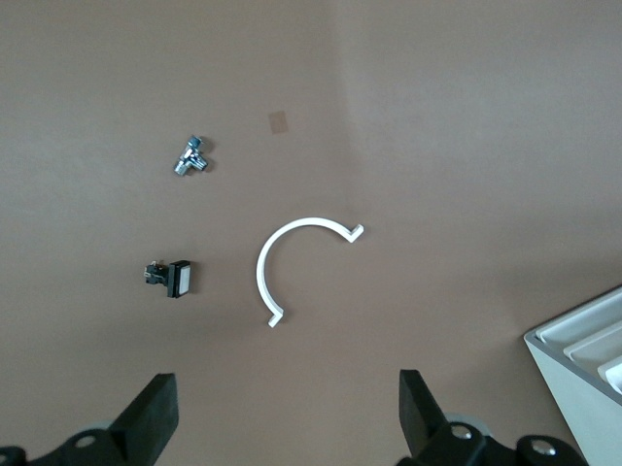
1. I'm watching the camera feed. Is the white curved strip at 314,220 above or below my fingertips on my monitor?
In the photo, the white curved strip at 314,220 is above the fingertips.
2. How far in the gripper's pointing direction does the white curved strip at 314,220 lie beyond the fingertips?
39 centimetres.
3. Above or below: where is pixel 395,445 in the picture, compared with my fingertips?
In the picture, pixel 395,445 is below the fingertips.
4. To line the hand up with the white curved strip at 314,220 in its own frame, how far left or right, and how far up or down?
Right 1 centimetre, then up 5 centimetres.
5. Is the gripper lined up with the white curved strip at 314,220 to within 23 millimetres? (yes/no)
No.
